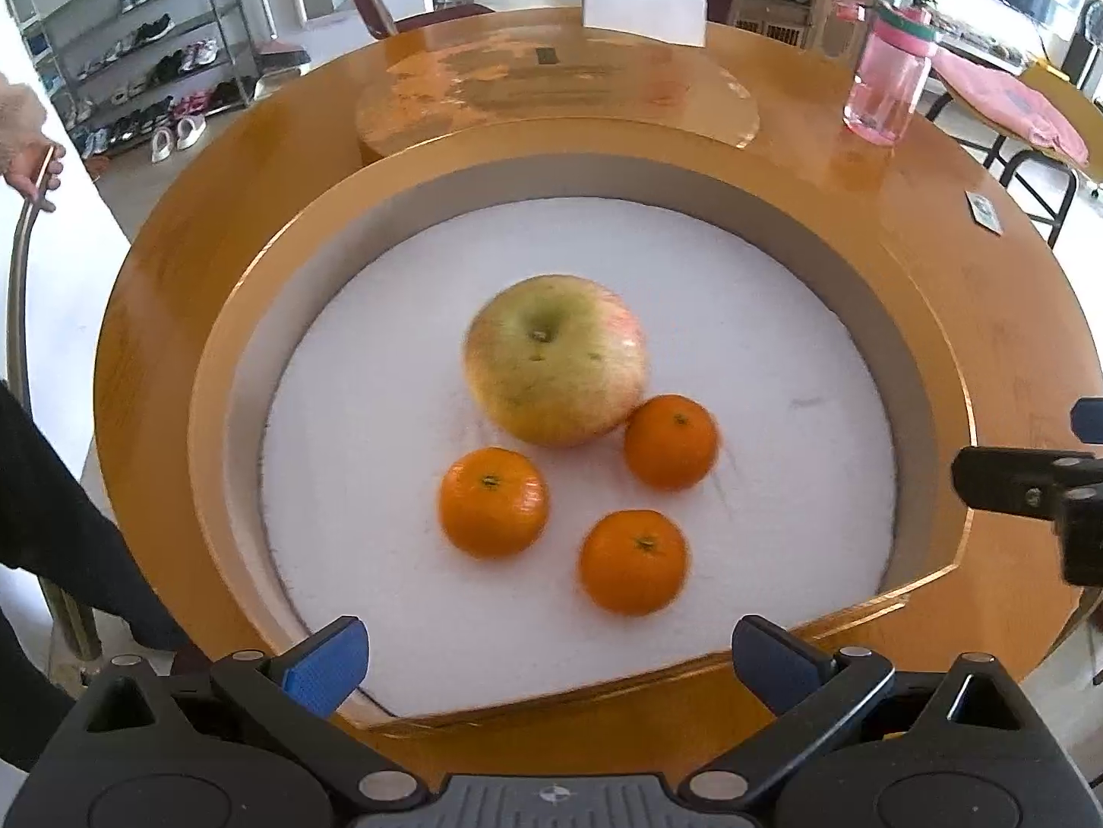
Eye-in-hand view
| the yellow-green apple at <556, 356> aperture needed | 80 mm. |
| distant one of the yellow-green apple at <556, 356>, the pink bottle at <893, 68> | The pink bottle. |
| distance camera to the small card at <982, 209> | 430 mm. |
